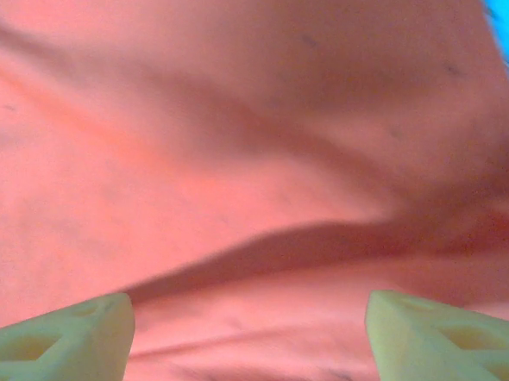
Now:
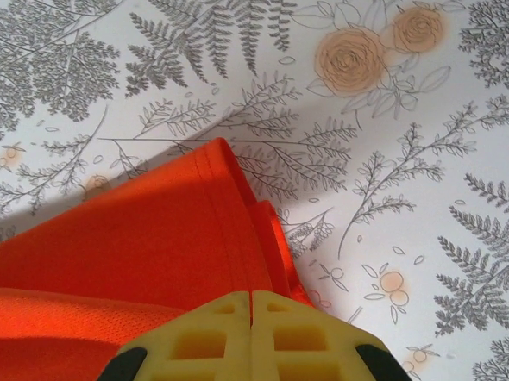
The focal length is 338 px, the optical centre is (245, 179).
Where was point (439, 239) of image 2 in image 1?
out of view
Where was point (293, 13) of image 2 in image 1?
out of view
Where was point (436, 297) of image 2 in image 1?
out of view
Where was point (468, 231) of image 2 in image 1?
out of view
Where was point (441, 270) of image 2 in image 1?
out of view
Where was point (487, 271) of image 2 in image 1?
out of view
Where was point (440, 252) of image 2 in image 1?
out of view
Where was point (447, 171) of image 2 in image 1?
out of view
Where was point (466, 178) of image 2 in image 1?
out of view
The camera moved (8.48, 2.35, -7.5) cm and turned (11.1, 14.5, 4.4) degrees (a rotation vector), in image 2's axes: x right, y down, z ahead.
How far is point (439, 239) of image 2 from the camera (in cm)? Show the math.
Same point in image 1: out of view, so can't triangulate
Estimated depth ≈ 18.6 cm
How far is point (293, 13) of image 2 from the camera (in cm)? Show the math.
Same point in image 1: out of view, so can't triangulate
Estimated depth ≈ 20.0 cm
